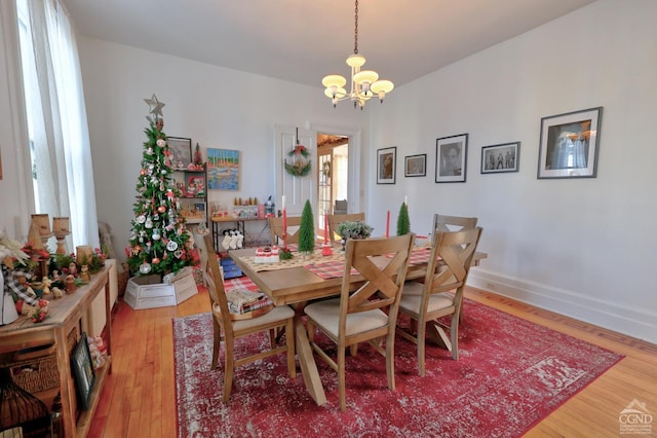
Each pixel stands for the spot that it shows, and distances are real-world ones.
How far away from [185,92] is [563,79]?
14.9 ft

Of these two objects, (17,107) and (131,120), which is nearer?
(17,107)

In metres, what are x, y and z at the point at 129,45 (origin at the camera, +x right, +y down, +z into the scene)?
(-2.51, -2.19, 3.57)

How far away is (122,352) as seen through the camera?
2211mm

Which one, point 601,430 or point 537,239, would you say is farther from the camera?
point 537,239

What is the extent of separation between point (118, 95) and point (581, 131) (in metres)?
5.25

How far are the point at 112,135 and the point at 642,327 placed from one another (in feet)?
19.5

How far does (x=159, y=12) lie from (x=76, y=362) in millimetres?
3165

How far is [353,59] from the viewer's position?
2.29 meters

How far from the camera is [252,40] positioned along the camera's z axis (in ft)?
11.0

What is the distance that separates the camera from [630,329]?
254 centimetres

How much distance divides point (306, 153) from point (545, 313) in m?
3.80

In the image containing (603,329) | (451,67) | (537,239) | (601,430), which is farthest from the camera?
(451,67)

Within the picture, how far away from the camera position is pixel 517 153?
3.30 m

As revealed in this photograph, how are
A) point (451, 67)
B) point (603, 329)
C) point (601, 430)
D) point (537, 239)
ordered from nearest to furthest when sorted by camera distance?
point (601, 430) < point (603, 329) < point (537, 239) < point (451, 67)

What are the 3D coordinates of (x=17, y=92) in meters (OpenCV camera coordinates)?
(-1.91, -0.78, 1.74)

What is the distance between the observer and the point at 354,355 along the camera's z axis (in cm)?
217

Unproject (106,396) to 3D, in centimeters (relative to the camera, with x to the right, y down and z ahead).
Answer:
(-137, 109, 174)

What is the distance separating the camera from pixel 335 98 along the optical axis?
2432 millimetres

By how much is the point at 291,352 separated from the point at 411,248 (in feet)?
3.46

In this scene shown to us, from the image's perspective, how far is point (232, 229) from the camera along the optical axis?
441cm

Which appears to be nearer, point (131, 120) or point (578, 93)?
point (578, 93)

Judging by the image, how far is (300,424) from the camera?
60.6 inches
